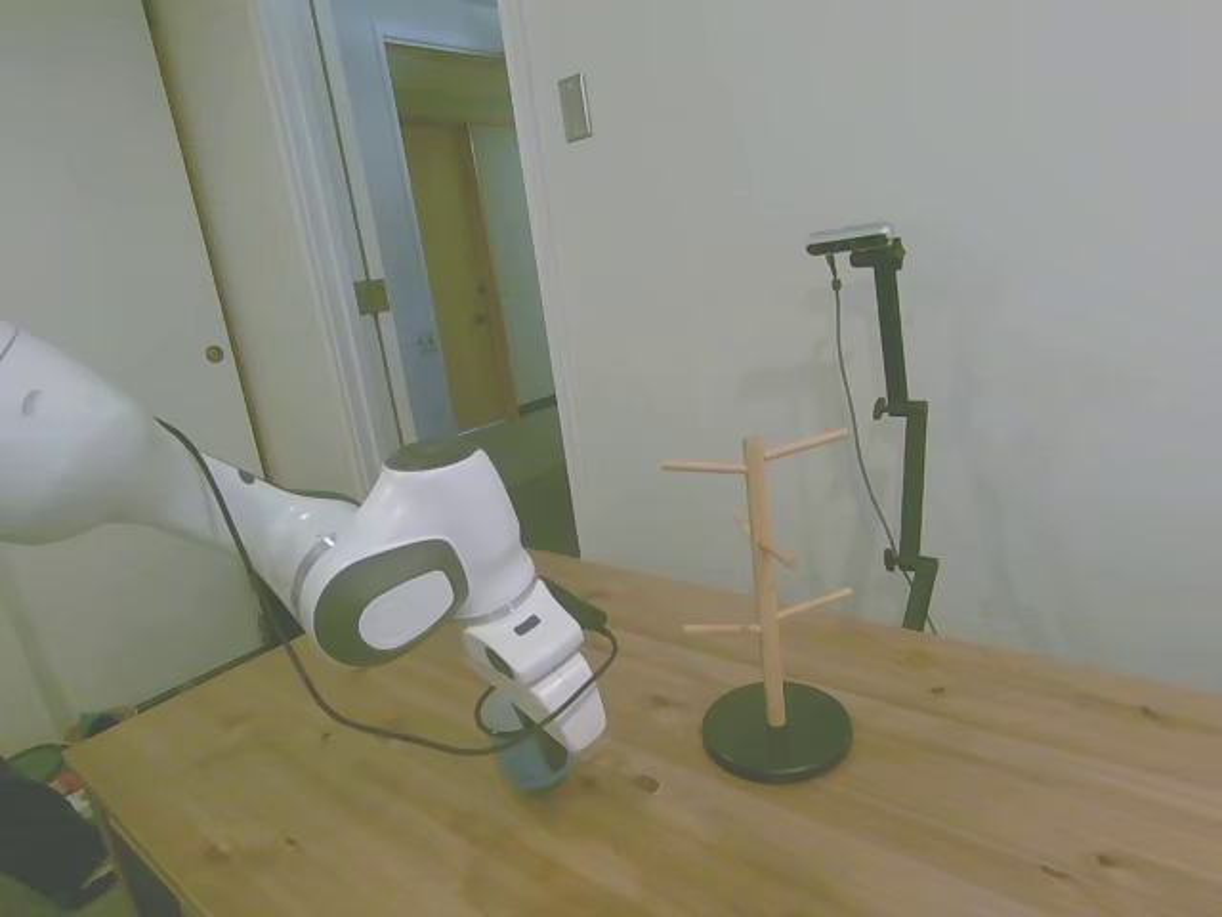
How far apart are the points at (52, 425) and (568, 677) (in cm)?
37.1
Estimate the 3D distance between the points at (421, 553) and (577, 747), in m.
0.202
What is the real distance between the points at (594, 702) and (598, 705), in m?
0.006
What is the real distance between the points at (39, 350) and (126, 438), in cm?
6.1
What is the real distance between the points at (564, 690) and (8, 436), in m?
0.384
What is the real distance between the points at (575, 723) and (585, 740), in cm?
1.9
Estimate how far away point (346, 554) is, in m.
0.525
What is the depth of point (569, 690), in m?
0.582
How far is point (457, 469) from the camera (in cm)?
55.3
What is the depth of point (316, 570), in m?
0.530
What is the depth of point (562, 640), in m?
0.581
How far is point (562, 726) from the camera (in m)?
0.580
